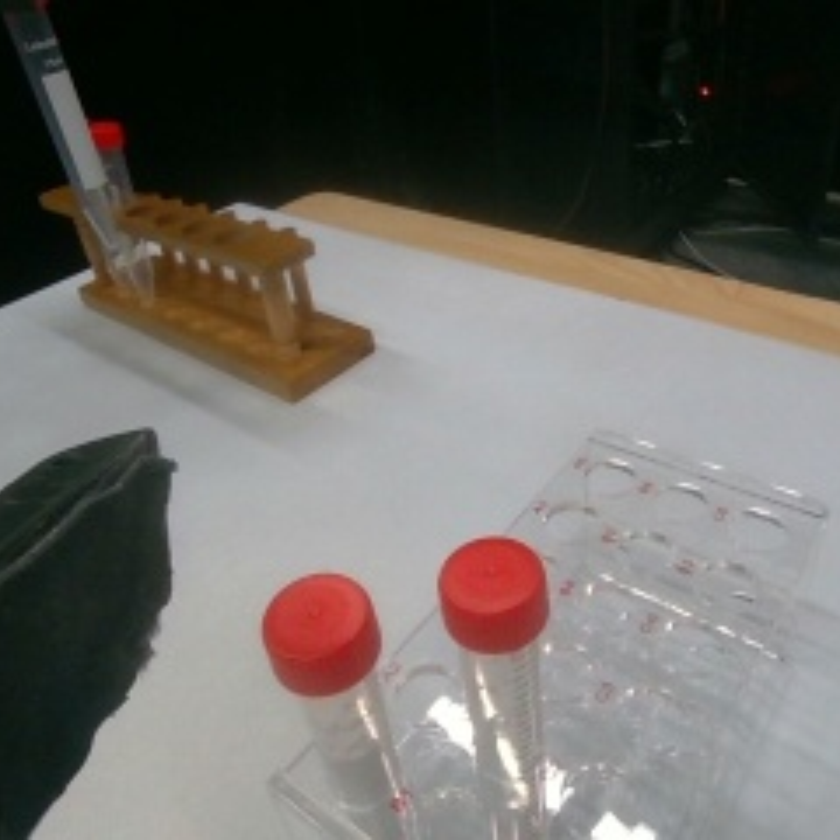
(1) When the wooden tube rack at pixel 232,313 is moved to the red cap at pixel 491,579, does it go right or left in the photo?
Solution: Right
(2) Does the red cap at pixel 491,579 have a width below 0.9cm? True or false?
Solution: False
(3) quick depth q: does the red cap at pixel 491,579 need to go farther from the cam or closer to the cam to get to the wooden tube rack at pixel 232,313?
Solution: Farther
